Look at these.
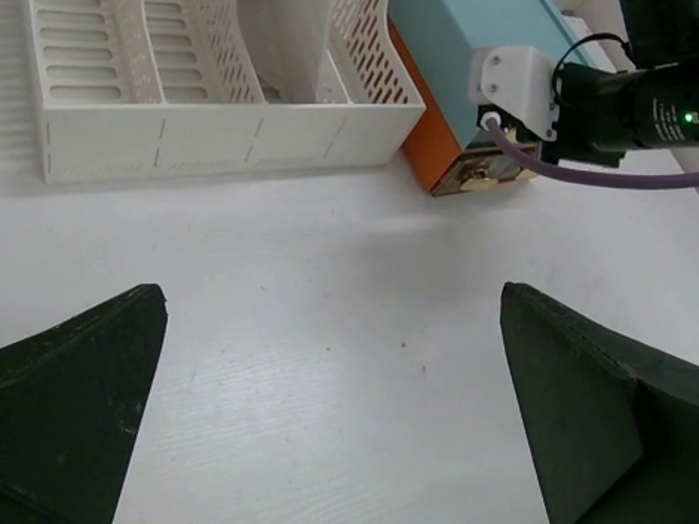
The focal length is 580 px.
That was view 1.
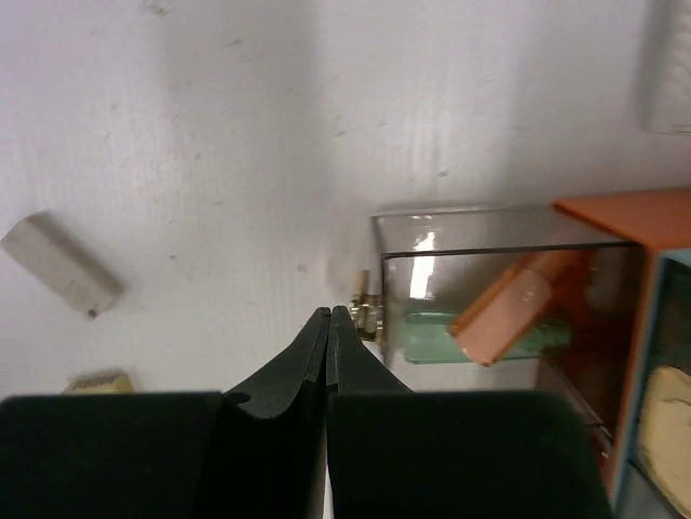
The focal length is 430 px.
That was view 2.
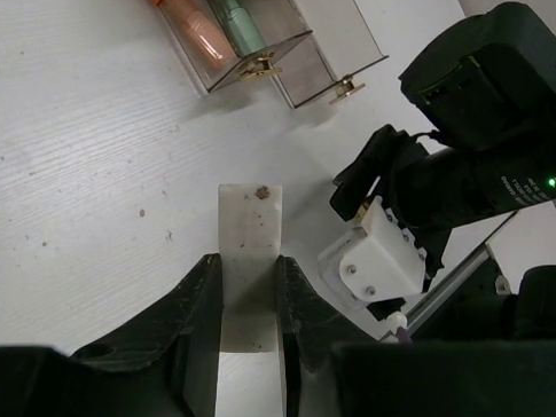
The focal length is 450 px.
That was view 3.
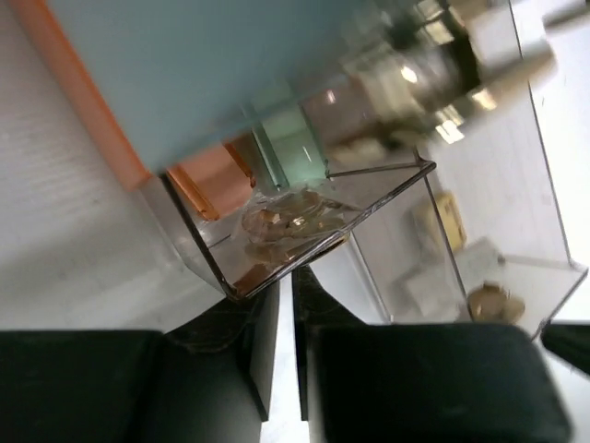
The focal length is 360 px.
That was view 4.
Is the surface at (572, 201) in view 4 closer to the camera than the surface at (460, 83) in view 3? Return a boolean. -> False
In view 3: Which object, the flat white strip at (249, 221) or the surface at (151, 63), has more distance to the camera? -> surface at (151, 63)
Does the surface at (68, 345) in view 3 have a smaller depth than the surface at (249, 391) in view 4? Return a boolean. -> False
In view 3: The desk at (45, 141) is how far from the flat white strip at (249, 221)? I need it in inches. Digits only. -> 9
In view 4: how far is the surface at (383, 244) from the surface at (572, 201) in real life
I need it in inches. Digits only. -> 8
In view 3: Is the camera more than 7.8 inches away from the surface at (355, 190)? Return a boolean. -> True
